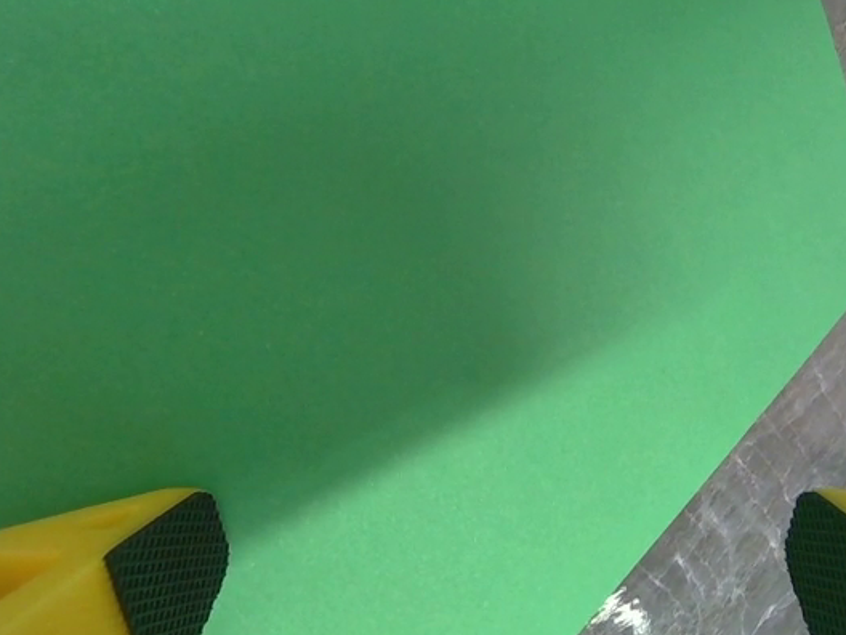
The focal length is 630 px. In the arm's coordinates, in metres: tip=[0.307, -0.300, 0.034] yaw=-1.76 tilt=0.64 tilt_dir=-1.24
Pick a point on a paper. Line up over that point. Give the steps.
Paper: pixel (391, 218)
Spot straight below the gripper: (440, 466)
Gap right in the picture ≈ -0.006 m
Gap up in the picture ≈ 0.044 m
Picture right, in the arm's axes = (cos(yaw), sin(yaw)) = (cos(-1.76), sin(-1.76)) = (-0.188, -0.982)
Picture up, in the arm's axes = (-sin(yaw), cos(yaw)) = (0.982, -0.188)
Move = gap right * picture right + gap up * picture up = -0.006 * (-0.188, -0.982) + 0.044 * (0.982, -0.188) = (0.044, -0.002) m
New position = tip + move = (0.307, -0.300) + (0.044, -0.002) = (0.351, -0.302) m
Distance to move = sqrt(0.044^2 + (-0.002)^2) = 0.044 m
Lined up to begin with (within 0.02 m)? 0.044 >= 0.02, so no
